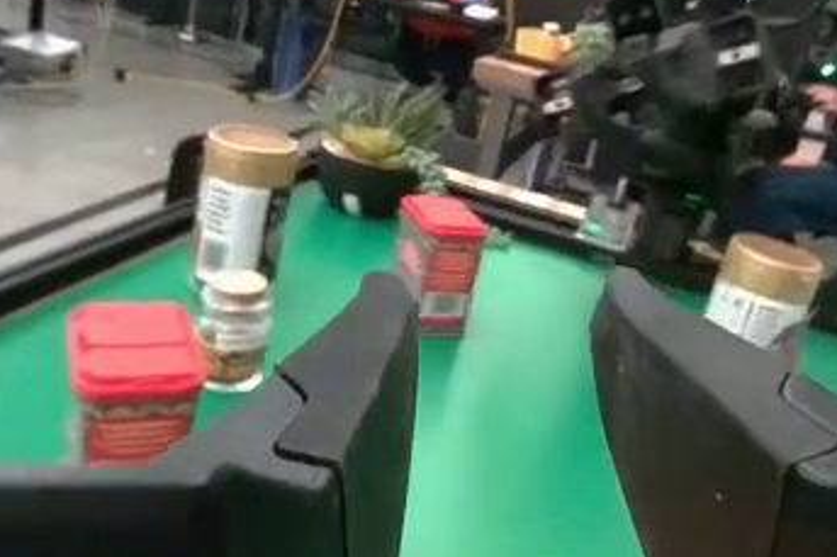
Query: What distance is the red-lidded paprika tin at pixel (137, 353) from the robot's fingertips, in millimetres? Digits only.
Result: 237
